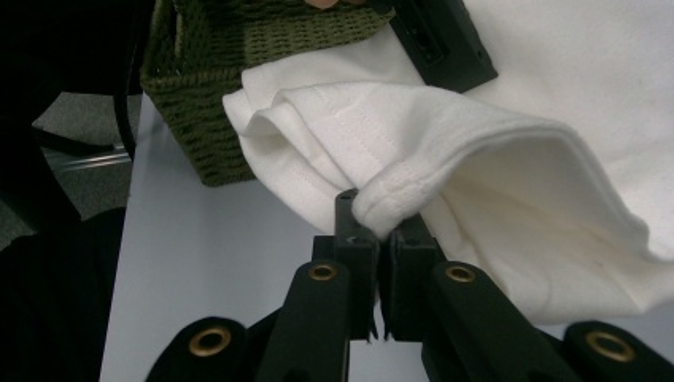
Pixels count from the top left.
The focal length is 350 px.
(1) Find the distance between pixel x=519, y=91 and the camera. Reply in plain English.
Solution: 111 mm from the camera.
(2) Please give distance of pixel x=367, y=223 from pixel x=65, y=115. Reply in plain English.
Solution: That's roughly 1651 mm.
(3) Which is closest to the camera between pixel x=367, y=223 and pixel x=65, y=115? Reply in plain English.
Solution: Pixel x=367, y=223 is the nearer one.
(4) please estimate depth for pixel x=205, y=296
Reply in plain English.
Solution: Roughly 265 mm from the viewpoint.
(5) Any idea how far pixel x=646, y=212 is from pixel x=205, y=296? Reply in plain English.
Solution: My estimate is 264 mm.
